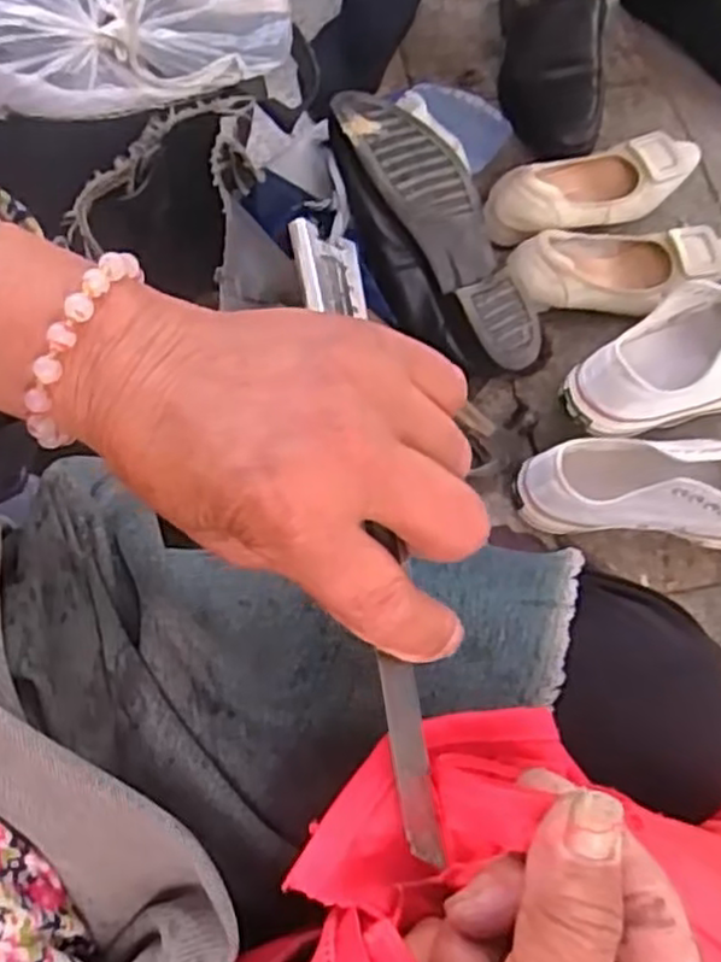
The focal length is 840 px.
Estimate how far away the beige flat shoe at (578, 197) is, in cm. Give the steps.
Edges: (484, 216), (700, 161)
Real span across the view ≈ 22.5 cm
Apparent span = √((700 − 484)² + (216 − 161)²) = 223 px
Depth = focal length × real span / apparent span = 840 × 22.5 / 223 = 84.8 cm
